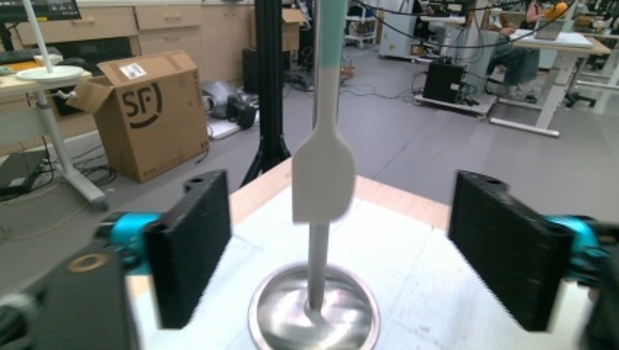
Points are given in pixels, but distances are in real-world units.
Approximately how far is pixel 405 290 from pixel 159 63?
176.3 cm

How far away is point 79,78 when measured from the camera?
1.207m

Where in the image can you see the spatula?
(323, 178)

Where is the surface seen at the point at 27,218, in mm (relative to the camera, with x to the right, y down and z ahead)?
(-1292, 197, 1438)

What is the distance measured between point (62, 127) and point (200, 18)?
1403 mm

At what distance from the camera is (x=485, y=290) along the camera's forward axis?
0.400 metres

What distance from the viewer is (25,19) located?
1291 millimetres

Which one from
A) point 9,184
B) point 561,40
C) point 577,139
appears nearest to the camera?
point 9,184

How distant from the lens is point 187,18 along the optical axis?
263.0 centimetres

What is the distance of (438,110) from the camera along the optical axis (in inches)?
118.64

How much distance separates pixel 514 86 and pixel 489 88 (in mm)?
245

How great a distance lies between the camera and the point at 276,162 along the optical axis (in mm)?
1496

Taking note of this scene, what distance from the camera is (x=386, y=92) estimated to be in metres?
3.473

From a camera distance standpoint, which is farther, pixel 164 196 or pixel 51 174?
pixel 51 174

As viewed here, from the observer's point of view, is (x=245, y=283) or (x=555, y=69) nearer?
(x=245, y=283)

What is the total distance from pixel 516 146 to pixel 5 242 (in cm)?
302.7

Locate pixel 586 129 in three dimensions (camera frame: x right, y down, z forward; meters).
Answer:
(2.409, -0.402, 2.739)

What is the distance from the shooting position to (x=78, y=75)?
3.934 ft
